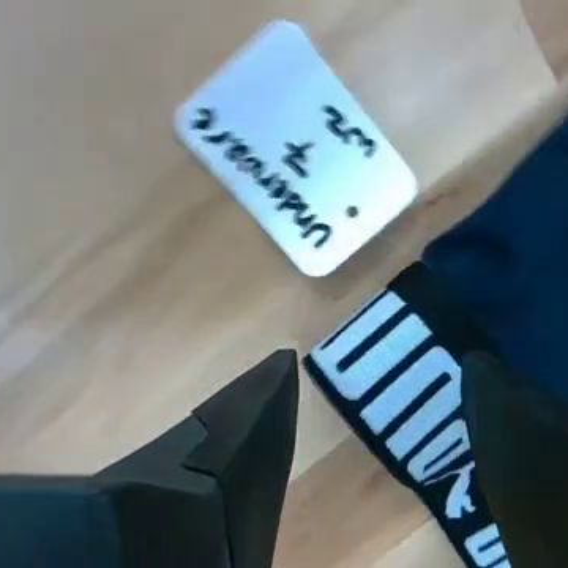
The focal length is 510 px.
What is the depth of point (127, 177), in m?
0.11
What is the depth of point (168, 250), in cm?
12.0
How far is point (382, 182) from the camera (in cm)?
12.6
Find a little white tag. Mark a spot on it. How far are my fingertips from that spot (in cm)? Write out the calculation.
Where the fingertips would meet: at (387, 378), depth ~ 11.0 cm
Little white tag: at (275, 125), depth ~ 11.7 cm
Forward = object depth - fingertip depth = 11.7 - 11.0 = 0.7 cm
Right of the fingertips ~ -2.5 cm
Down from the fingertips ~ -5.6 cm
Distance = sqrt(forward**2 + right**2 + down**2) = sqrt(0.7**2 + (-2.5)**2 + (-5.6)**2) = 6.2 cm
